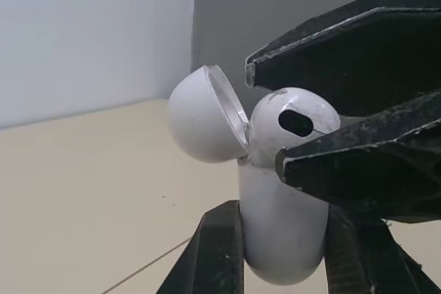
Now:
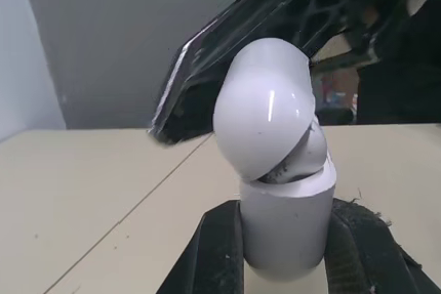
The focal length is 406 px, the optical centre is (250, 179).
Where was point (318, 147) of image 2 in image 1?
moved
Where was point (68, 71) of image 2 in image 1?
[206, 55]
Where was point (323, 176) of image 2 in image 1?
moved
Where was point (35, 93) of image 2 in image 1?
[173, 69]
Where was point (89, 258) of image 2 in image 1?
hidden
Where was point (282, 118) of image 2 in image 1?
moved
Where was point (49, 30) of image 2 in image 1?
[201, 15]
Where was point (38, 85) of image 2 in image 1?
[178, 62]
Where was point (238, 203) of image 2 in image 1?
on the gripper
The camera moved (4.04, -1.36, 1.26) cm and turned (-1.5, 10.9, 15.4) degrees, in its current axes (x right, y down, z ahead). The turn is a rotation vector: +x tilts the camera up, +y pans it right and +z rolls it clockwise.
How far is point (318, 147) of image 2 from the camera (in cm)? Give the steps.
Same point in image 1: it moved, so can't triangulate
Depth ≈ 7.5 cm
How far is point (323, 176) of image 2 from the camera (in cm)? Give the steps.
Same point in image 1: it moved, so can't triangulate
Depth ≈ 7.8 cm
